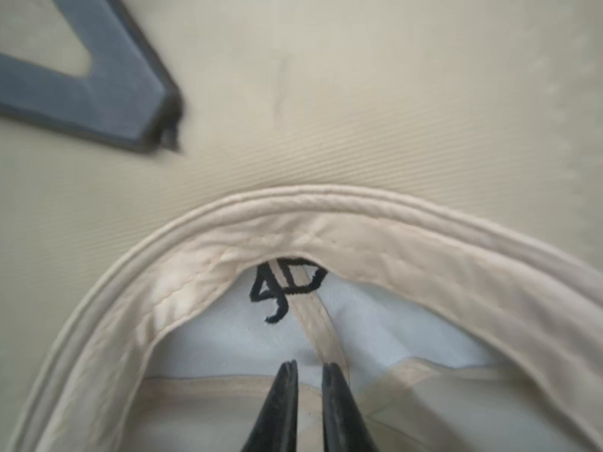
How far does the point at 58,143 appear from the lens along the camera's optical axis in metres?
0.064

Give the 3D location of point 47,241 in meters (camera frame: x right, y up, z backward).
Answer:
(-0.068, -0.004, -0.070)

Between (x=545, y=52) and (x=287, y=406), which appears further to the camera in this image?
(x=287, y=406)

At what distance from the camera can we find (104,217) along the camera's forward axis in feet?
0.222

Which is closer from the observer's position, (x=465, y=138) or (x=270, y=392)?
(x=465, y=138)

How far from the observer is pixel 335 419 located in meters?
0.065

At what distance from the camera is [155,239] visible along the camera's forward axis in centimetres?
6.8

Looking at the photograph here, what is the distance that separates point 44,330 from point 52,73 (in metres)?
0.065

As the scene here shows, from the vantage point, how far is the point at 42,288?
0.072 metres

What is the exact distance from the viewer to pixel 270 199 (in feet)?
0.197

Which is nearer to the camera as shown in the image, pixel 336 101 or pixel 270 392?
pixel 336 101

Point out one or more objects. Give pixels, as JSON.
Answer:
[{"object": "sweatband", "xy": [345, 230]}]

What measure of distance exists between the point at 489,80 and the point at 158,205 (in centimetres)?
7.6

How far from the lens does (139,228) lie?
0.068m

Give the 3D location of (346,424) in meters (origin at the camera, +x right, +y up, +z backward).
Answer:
(0.011, -0.047, -0.063)

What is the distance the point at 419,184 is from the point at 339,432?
5.8 cm

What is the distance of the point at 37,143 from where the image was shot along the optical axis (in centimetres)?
6.5

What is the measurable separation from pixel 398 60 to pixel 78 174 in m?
0.078
